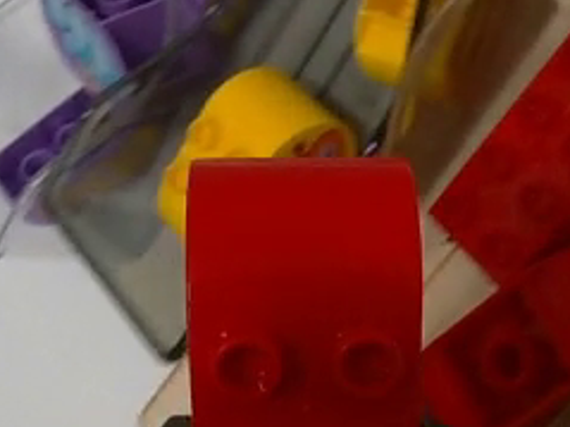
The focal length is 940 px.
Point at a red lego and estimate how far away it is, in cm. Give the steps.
Position in the image: (301, 244)
Endpoints: (191, 356), (418, 356)
Size in pixels = 418 - 191 = 227 px
Physical size ≈ 3.0 cm
Distance = focal length · physical size / size in pixels = 940 · 3.0 / 227 = 12.4 cm
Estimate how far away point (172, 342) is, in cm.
25.2
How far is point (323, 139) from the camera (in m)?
0.273
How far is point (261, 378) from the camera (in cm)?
12.6
